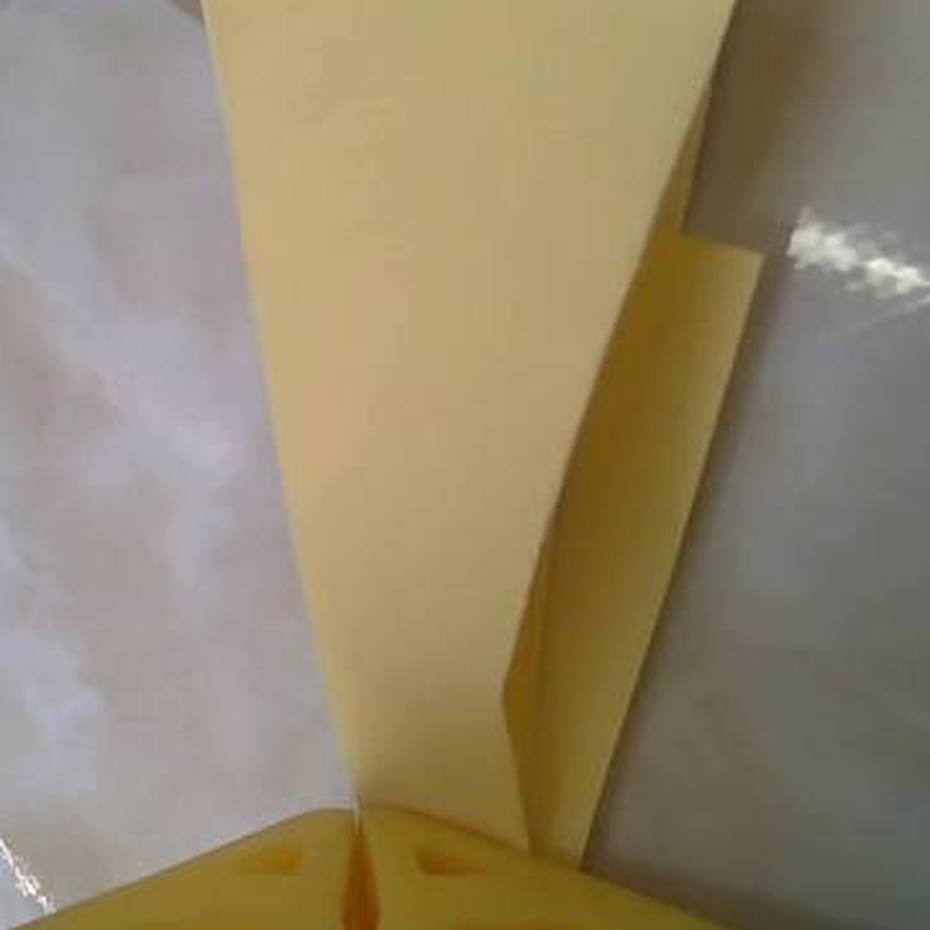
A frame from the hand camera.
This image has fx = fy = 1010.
Operator: In the image from the wrist camera, what shift lines the gripper up on the yellow paper seen at (470,42) (inches)? Digits only. Positive means right and up.
Robot: (0.3, 2.7)
Operator: fingertips to the yellow paper seen at (470,42), forward component along the gripper's axis only (inches)? Digits only.
Robot: 0.5
